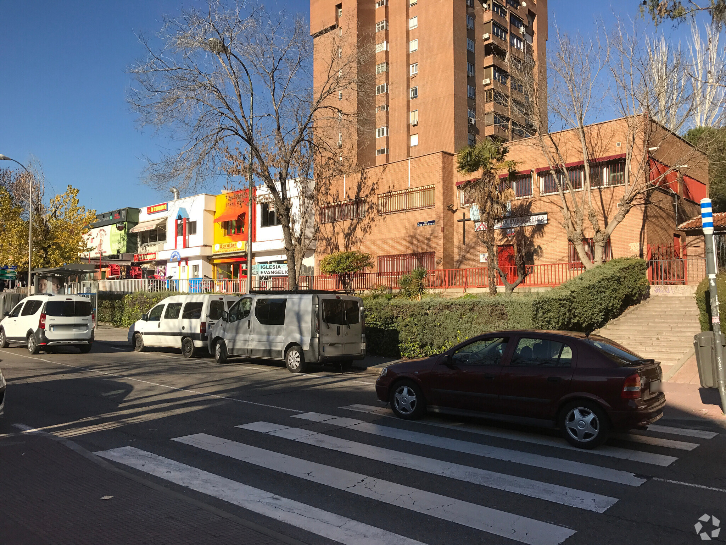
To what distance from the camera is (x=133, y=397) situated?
10539mm

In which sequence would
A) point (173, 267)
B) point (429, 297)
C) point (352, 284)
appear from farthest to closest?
point (173, 267), point (352, 284), point (429, 297)

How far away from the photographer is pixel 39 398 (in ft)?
34.4

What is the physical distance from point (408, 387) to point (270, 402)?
2.91 meters

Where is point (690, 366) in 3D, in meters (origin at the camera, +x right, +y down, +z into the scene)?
(8.03, 2.31, 13.49)

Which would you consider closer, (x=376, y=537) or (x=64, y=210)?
(x=376, y=537)

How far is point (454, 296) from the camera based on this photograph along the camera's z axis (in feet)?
77.7

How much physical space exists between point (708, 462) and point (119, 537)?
654cm

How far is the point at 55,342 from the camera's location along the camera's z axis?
17844 mm

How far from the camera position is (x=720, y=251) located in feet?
75.8

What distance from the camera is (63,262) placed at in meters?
36.1

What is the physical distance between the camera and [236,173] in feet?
79.9

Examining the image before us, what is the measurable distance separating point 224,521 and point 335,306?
10135 millimetres

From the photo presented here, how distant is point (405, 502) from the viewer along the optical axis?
5.17 metres

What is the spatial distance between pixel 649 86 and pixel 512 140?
7913 millimetres

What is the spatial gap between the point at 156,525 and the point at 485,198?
19.0 m

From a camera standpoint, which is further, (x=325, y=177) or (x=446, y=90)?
(x=446, y=90)

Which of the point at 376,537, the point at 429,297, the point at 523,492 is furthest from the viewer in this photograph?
the point at 429,297

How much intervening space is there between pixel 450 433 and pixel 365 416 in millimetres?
1679

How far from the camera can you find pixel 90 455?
6.52 m

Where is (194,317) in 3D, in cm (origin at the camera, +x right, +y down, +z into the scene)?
(-549, 148, 1798)

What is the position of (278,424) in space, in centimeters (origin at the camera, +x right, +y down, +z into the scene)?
(-130, 233, 845)

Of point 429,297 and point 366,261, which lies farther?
point 366,261
